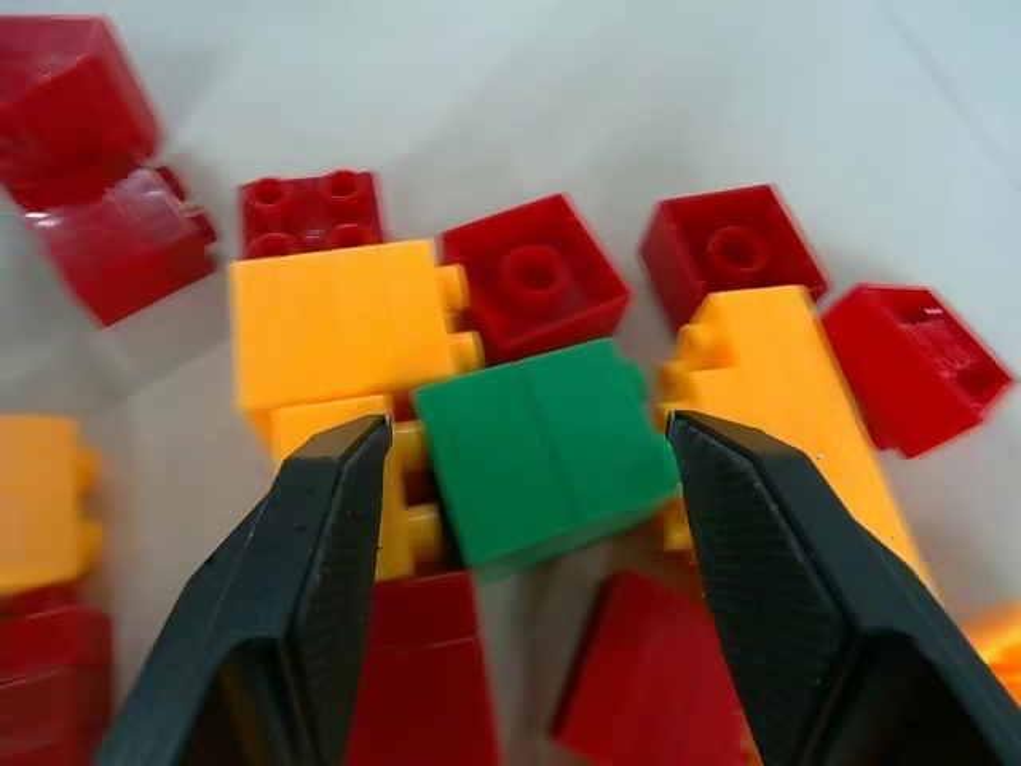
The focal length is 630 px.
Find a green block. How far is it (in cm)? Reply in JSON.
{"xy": [547, 449], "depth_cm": 10.7}
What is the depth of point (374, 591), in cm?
9.3
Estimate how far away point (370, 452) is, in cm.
9.3
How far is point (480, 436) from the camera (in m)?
0.11
